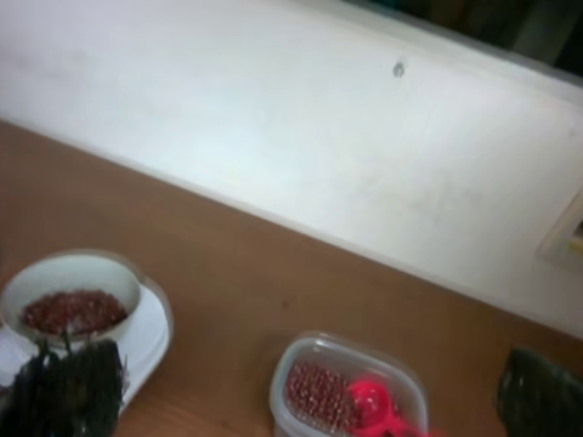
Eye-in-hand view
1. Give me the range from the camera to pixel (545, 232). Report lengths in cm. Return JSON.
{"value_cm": 63.0}
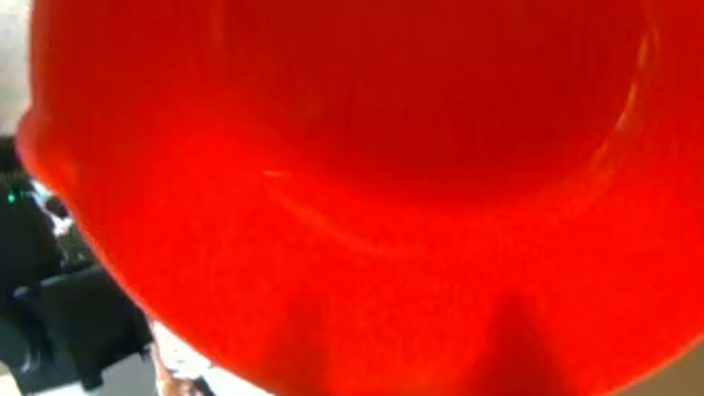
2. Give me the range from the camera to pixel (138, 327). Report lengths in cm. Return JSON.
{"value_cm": 49.0}
